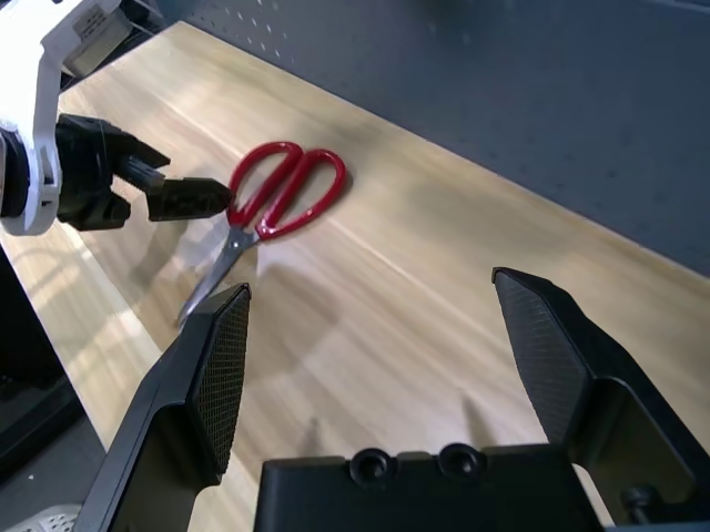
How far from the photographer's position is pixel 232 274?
0.281m

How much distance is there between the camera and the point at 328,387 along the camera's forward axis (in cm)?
23.6

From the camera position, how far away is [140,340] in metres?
0.259

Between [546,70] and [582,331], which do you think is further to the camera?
[546,70]

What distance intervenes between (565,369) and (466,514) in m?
0.043

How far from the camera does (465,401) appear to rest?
0.220 meters

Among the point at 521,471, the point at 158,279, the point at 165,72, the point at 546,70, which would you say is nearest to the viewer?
the point at 521,471

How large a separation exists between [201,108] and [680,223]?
0.350 m

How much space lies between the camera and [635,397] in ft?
0.242

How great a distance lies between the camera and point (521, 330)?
11.2 cm

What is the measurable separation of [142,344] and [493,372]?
0.655ft

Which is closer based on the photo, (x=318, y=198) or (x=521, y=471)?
(x=521, y=471)

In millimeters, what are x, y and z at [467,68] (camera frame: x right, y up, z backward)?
(64, 107, -235)

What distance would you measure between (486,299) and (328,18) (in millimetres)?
210

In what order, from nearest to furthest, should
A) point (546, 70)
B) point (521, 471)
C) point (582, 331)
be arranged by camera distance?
point (521, 471) < point (582, 331) < point (546, 70)

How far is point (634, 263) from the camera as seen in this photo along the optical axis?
0.243m

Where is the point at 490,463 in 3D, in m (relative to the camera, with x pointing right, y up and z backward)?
(0.020, -0.029, -0.063)

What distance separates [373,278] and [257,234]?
0.083 meters

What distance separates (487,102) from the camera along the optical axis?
242 mm

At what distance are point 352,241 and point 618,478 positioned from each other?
0.692ft

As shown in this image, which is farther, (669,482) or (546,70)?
(546,70)

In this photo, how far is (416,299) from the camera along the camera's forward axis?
0.838 ft

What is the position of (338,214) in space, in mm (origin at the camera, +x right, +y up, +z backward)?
(-7, 33, -289)
